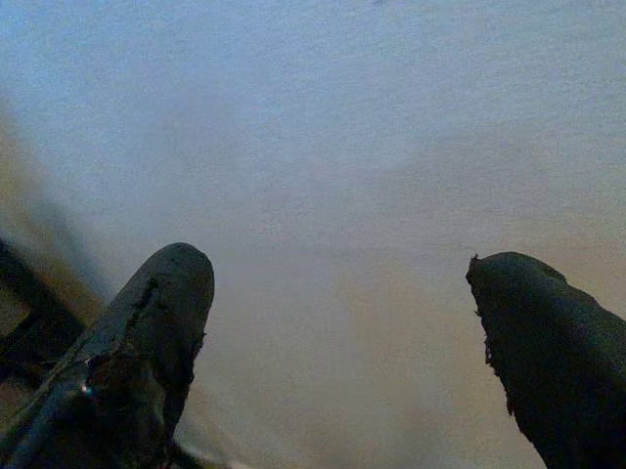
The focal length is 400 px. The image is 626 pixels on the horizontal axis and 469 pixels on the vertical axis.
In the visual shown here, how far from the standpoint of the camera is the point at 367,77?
6.39 inches

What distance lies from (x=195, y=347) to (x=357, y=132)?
0.129 m

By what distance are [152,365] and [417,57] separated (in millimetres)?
139

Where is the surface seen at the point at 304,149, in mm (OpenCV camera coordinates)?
(-5, -41, 198)

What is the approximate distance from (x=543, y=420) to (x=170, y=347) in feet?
0.230

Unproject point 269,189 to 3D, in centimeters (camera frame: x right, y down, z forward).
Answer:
(-2.6, -2.4, 22.7)

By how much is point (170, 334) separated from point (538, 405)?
70mm

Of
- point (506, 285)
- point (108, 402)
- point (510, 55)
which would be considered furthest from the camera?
point (510, 55)

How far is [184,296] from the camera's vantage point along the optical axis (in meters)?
0.080

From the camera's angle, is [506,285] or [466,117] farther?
[466,117]

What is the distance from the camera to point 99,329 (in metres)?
0.064

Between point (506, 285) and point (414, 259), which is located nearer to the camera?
point (506, 285)

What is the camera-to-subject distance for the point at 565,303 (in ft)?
0.236

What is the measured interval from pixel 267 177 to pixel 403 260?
0.293 ft

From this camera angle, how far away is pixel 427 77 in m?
0.153

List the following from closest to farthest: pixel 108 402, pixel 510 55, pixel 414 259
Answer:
pixel 108 402
pixel 510 55
pixel 414 259

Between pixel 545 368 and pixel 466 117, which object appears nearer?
pixel 545 368

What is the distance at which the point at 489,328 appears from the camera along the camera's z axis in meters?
0.094

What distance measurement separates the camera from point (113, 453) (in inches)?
2.32

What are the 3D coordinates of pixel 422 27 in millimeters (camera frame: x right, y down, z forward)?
(39, -74, 142)

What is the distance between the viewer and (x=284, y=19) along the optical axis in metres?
0.158

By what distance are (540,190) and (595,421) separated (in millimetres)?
125

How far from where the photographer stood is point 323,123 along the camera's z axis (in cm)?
18.5
